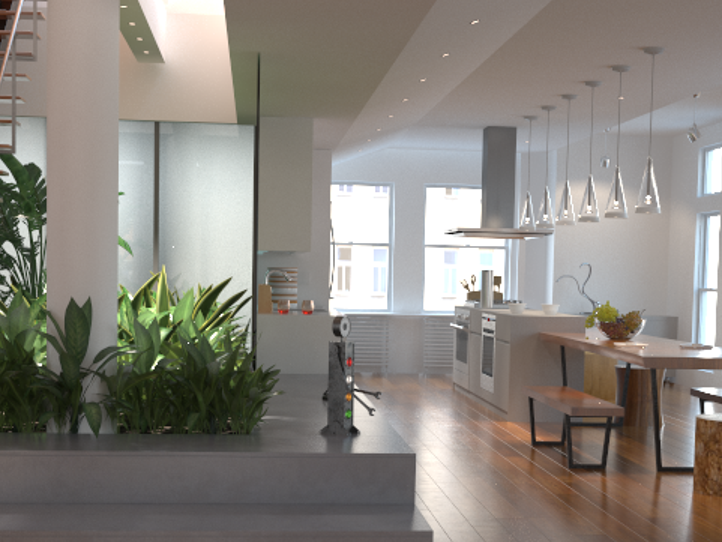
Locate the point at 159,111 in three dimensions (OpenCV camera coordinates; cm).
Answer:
(-155, -122, 1044)

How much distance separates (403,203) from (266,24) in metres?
8.95

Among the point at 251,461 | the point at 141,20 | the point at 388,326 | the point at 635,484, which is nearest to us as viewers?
the point at 251,461

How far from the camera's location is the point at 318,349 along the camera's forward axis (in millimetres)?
9970

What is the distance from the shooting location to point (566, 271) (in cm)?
1474

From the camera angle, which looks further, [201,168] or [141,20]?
[201,168]

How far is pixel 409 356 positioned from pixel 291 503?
9563 millimetres

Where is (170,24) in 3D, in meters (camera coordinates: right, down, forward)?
(-1.46, -1.88, 10.45)

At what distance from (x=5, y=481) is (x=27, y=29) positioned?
5.64 meters

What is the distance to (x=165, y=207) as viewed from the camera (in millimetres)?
10535

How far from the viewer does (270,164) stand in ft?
32.6

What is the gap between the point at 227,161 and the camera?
34.7 feet

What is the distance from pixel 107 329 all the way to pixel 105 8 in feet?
4.82

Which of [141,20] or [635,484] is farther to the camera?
[141,20]

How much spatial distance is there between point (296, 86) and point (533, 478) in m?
2.80

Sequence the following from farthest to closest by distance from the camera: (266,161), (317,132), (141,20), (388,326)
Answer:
(388,326) > (317,132) > (266,161) > (141,20)

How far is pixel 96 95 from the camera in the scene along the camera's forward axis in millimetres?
6205

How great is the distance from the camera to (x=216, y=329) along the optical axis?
698 centimetres

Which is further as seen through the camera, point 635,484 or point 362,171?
point 362,171

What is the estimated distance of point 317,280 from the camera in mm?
12470

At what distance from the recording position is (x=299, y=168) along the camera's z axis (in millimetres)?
9954

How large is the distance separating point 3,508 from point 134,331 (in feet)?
4.06

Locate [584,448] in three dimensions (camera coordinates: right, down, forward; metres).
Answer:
(1.50, 1.18, 8.80)
